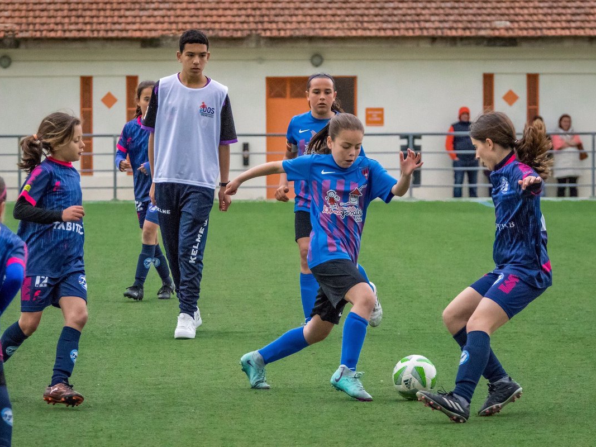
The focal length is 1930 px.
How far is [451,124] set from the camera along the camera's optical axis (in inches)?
1673

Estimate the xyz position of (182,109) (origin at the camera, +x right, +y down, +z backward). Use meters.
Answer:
(-0.82, -0.81, -13.78)

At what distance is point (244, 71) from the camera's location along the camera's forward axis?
4287 cm

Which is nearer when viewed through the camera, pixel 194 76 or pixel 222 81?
pixel 194 76

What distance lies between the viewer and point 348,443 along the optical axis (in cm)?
863

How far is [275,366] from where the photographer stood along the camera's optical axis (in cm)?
1199

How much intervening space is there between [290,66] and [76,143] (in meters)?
32.6

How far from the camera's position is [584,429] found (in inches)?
359

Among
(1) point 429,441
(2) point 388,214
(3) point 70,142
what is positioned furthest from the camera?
(2) point 388,214

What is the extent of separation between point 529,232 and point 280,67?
33.4 m

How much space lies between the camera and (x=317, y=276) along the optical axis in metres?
10.4

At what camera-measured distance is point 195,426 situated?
9209 mm

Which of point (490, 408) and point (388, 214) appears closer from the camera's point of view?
point (490, 408)

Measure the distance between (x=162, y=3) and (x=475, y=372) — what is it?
34369 millimetres

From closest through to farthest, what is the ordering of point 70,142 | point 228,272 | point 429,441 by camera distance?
point 429,441 < point 70,142 < point 228,272

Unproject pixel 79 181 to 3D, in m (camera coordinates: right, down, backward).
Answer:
(-1.21, -0.23, -10.66)

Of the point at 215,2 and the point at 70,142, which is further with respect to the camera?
the point at 215,2

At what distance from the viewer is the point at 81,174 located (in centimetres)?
4220

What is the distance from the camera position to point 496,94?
143 ft

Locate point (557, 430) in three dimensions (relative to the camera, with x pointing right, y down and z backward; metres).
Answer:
(1.22, 0.98, -9.09)

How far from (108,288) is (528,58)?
26614 mm

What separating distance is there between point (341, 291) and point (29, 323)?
1651 mm

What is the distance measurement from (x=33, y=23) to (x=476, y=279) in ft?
82.3
